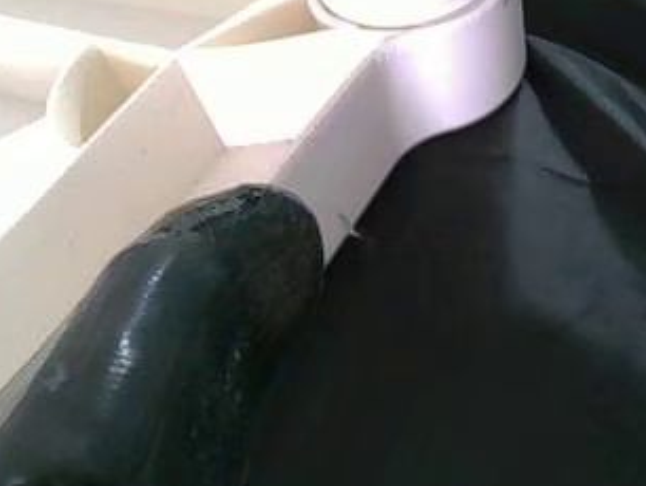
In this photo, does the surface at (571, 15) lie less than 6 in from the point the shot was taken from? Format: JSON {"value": false}
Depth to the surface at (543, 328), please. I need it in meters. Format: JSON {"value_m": 0.206}
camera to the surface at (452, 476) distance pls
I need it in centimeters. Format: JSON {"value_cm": 18.7}
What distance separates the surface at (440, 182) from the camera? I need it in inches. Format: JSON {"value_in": 9.8}
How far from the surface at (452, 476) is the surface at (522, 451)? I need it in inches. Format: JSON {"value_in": 0.6}
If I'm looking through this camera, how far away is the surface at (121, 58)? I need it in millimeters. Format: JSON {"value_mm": 250}
